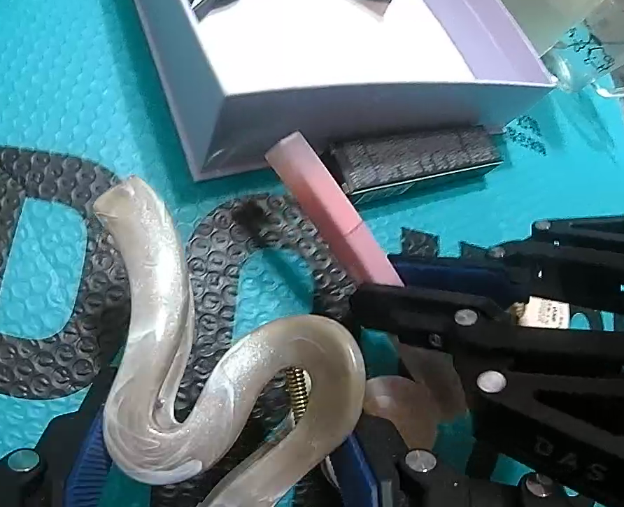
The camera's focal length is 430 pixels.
Which of the two, the box seen at [171, 38] or the surface at [266, 171], is further from the camera?
the surface at [266, 171]
Is the surface at [201, 90] further away from the camera than the surface at [536, 8]? Yes or no?
no
Given the pink tube seen at [324, 198] and the surface at [177, 165], return the one farther from the camera.
the surface at [177, 165]
Give me the range from the camera to the surface at [521, 219]. In centimetres, please.
25.6 cm
From this vantage point, how far off is the surface at [94, 97] (centimetres)?
17.1 cm
Distance, the pink tube seen at [324, 198] to the box seen at [171, 38] (centimetres)?
9.4 cm
What's the z-distance of the surface at [49, 102] from the camera (centimetres)?
16.1 cm
Can you estimate how far the surface at [177, 165] is from the surface at [266, 171] (centimetres)?
4.0 cm
